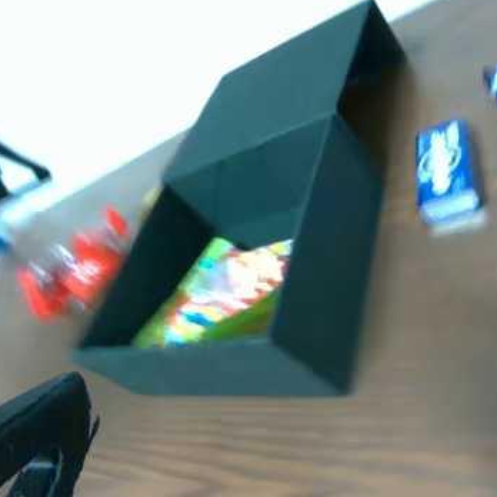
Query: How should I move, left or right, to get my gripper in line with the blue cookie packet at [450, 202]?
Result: Right.
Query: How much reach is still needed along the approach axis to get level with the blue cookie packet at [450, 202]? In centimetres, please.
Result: 21.8 centimetres.
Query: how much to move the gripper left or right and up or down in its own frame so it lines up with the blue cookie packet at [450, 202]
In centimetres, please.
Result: Right by 9.3 centimetres and down by 3.5 centimetres.
